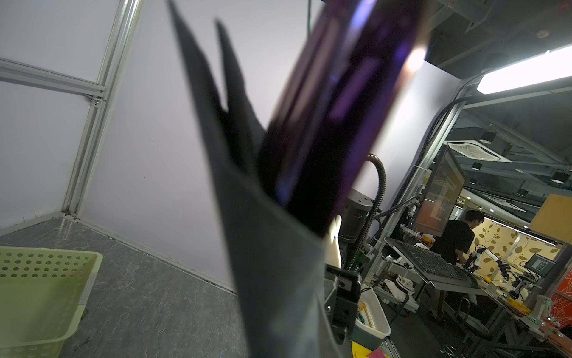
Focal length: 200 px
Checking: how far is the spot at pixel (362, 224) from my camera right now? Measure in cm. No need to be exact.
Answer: 27 cm.
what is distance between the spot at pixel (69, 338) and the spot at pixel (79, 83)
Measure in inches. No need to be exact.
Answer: 23 in.
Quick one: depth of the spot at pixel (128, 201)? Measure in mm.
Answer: 703 mm.
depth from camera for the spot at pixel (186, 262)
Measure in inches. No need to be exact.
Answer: 29 in.
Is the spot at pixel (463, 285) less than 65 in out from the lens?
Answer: Yes.
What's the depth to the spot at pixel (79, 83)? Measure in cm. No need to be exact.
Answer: 55 cm.
